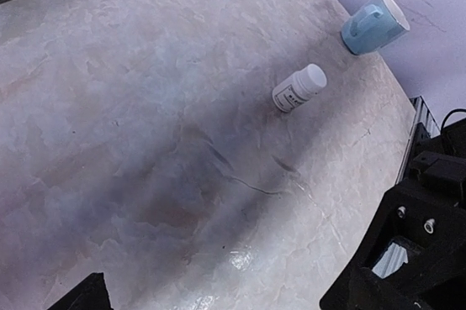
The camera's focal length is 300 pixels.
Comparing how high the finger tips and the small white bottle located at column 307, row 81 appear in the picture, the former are lower.
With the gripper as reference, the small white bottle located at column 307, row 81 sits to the right.
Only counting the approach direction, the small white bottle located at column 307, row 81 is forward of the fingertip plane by 9.0 in.
